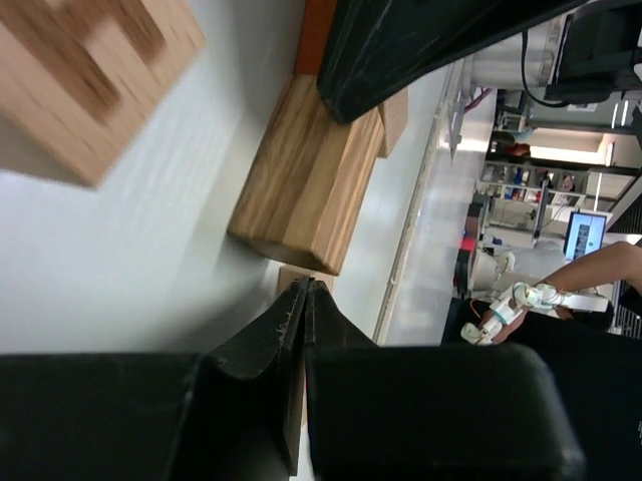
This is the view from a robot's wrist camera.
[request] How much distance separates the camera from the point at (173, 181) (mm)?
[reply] 97 millimetres.
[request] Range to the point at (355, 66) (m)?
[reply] 0.102 metres.
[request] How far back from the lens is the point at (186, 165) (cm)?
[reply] 10.0 centimetres.
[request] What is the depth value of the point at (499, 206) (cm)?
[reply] 363.3 centimetres.
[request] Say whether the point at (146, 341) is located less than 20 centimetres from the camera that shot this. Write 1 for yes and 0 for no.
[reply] 1
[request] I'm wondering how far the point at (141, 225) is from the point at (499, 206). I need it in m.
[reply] 3.924 metres.
